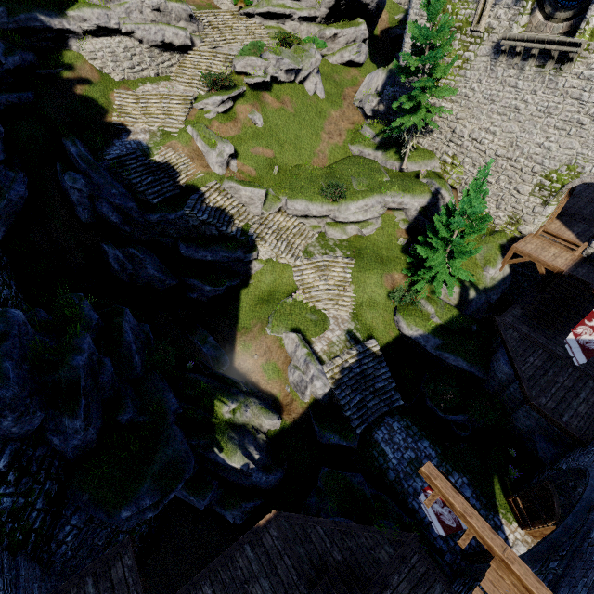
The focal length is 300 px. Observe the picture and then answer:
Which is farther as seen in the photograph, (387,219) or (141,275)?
(387,219)

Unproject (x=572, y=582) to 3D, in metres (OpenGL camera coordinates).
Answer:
(6.00, -6.23, -6.48)

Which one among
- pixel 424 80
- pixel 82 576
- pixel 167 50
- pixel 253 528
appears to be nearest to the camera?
pixel 82 576

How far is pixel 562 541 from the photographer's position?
898 cm

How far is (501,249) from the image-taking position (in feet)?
68.5

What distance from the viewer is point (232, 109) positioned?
22281 mm

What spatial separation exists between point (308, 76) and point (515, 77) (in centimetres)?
1513

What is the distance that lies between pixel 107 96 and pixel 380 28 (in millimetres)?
29223

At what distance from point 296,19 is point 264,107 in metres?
11.4

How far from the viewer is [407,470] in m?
15.6

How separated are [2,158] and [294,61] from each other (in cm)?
2064

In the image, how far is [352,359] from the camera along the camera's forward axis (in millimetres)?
17609

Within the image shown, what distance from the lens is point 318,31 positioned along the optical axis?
27.6 m

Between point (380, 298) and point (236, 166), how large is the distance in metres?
13.9

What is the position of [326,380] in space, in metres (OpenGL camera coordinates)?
(1.62, -4.67, -16.50)

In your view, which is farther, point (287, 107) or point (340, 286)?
point (287, 107)

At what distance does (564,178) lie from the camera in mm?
18219

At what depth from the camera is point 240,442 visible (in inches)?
567

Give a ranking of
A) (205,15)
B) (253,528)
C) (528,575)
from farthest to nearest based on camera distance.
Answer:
1. (205,15)
2. (253,528)
3. (528,575)

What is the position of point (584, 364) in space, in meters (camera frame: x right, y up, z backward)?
(15.30, -3.58, -15.82)

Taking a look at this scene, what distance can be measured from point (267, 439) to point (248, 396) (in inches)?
98.7

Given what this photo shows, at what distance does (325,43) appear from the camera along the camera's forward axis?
26812 mm

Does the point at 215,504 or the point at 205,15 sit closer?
the point at 215,504
